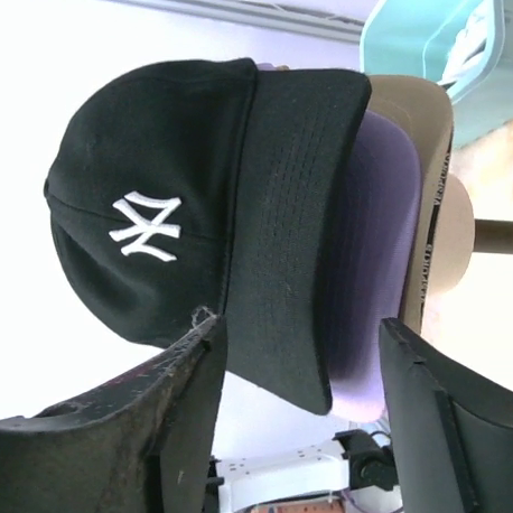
- From the camera's view, to catch the black hat @ (196, 174) before it topples sideways into the tan cap @ (412, 102), put the support on its left or right side?
[A] left
[B] right
- [B] right
- If this photo were mirrored by mistake, on which side of the black hat @ (196, 174) would the tan cap @ (412, 102) appear, left or right?
[A] right
[B] left
- [B] left
